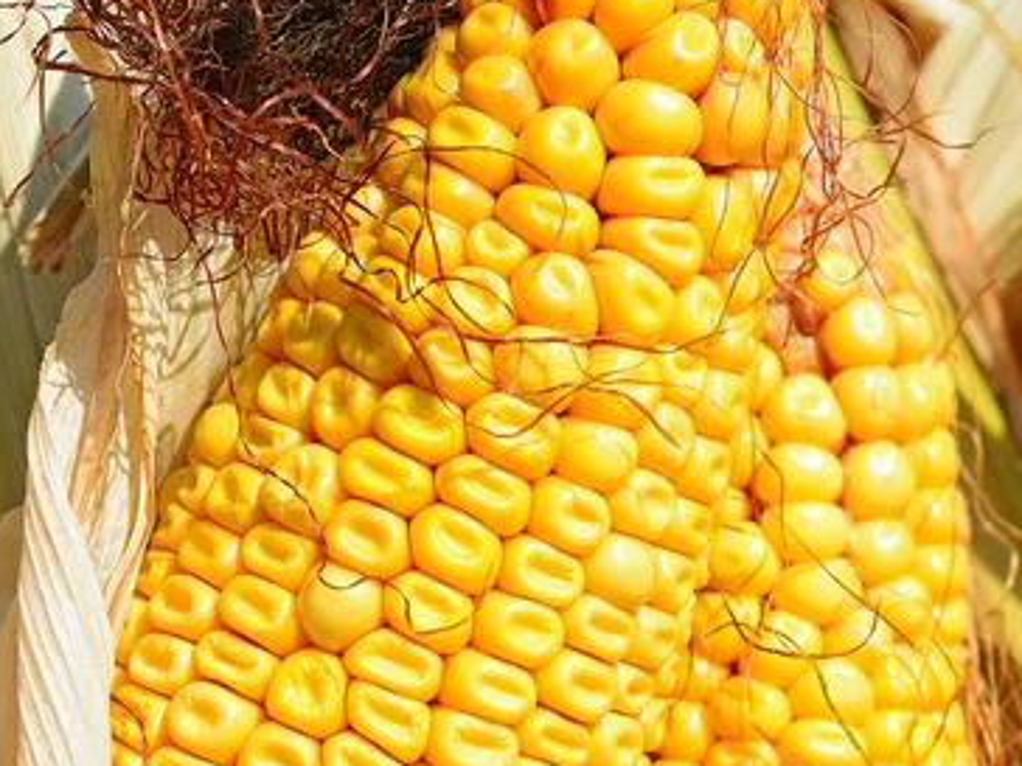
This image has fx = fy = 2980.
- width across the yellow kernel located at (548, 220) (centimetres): 1.0
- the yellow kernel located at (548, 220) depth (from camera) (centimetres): 28.9
